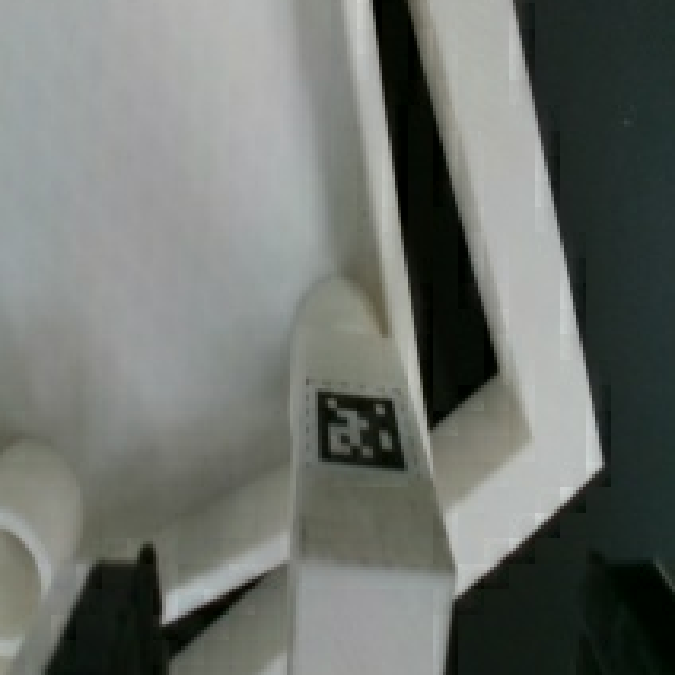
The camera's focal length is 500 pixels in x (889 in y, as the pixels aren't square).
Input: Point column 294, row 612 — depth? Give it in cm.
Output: 9.6 cm.
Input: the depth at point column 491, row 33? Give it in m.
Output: 0.136 m.
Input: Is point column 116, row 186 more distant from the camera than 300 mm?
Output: Nope.
